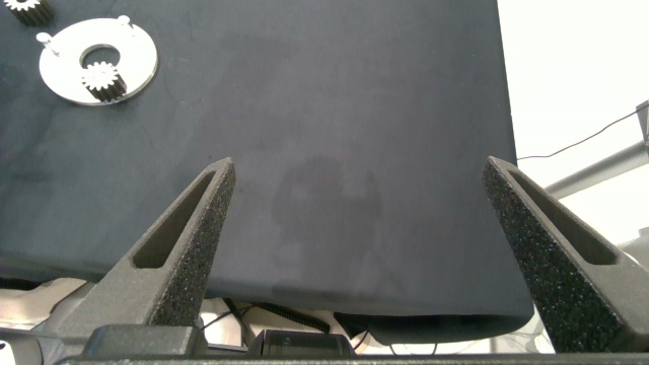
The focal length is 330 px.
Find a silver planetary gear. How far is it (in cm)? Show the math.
Position in the image: (102, 80)
Endpoints: (88, 90), (117, 73)
Size in pixels = √((117 − 88)² + (90 − 73)²) = 34 px
True size ≈ 3.8 cm
Distance = focal length × true size ÷ size in pixels = 330 × 3.8 ÷ 34 = 36.9 cm
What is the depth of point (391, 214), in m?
0.409
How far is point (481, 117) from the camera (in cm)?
47.7
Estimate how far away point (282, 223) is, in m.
0.388
